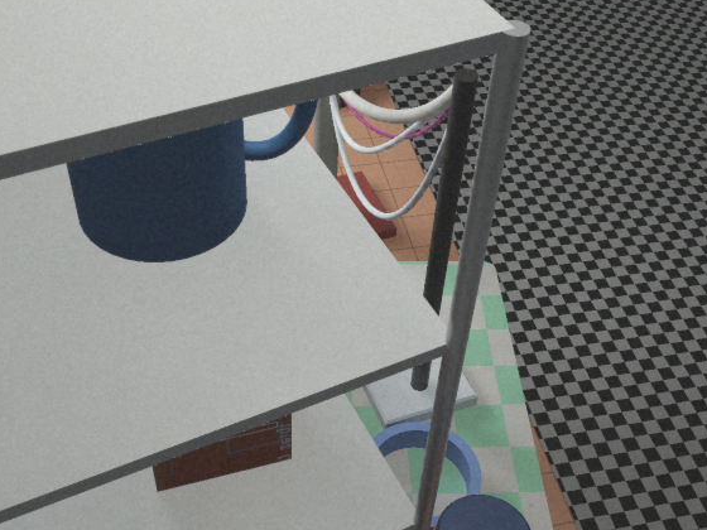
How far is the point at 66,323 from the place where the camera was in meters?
0.408

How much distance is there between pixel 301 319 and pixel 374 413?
1.216 feet

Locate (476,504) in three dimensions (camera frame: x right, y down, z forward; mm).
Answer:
(78, 151, 590)

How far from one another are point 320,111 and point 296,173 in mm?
352

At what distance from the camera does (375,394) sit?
76.6 centimetres

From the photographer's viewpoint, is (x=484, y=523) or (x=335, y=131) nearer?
(x=484, y=523)

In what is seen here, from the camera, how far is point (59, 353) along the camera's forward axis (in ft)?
1.301

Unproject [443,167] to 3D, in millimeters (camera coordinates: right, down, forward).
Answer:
(59, -64, 608)

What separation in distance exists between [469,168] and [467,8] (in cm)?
220.0

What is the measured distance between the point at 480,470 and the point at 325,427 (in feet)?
0.636

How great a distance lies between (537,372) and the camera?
6.570 ft

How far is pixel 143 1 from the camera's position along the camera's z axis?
303mm

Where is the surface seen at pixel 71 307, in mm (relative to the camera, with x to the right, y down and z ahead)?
(-126, 19, 415)

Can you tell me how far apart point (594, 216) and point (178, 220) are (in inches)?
81.51

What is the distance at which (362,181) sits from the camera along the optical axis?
3.145 feet

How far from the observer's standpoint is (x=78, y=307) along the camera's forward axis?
416 millimetres

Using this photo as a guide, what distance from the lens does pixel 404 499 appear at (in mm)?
531

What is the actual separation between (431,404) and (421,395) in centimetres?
1.2

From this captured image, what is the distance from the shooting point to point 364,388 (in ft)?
2.567
